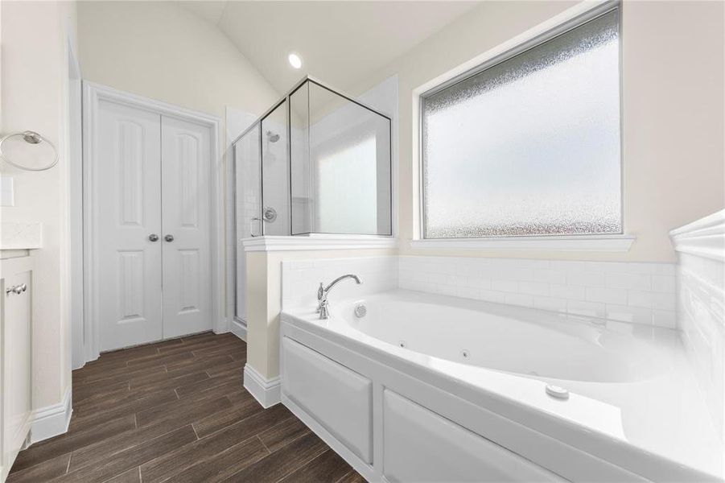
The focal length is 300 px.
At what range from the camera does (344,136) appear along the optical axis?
2166mm

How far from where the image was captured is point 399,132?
2.38 metres

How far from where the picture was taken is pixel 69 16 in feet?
5.80

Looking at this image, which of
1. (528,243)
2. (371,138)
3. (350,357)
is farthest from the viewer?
(371,138)

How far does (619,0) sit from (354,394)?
7.20 ft

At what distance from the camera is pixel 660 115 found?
1.29 m

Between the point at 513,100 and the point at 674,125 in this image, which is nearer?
the point at 674,125

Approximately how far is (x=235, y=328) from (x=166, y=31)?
9.00 feet

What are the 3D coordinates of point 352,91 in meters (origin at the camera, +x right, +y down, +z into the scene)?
(-0.10, -1.38, 2.74)

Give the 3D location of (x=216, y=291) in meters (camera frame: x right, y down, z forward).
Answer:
(-1.41, 0.48, 2.87)

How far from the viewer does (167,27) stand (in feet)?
8.71

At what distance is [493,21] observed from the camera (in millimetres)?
1795

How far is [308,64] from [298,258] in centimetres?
198

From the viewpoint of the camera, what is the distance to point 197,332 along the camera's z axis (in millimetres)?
2834

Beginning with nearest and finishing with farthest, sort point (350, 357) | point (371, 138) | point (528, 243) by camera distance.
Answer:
point (350, 357), point (528, 243), point (371, 138)

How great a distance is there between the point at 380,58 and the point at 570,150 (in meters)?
1.60

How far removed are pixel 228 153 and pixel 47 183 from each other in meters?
1.70

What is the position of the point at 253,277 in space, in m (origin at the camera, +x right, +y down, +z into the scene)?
(-0.65, 0.21, 1.77)

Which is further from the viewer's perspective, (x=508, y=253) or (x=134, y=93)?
(x=134, y=93)

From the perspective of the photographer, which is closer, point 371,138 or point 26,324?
point 26,324

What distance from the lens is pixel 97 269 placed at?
7.49 ft

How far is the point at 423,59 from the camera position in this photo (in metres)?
2.19

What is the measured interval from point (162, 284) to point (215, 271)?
1.41 feet
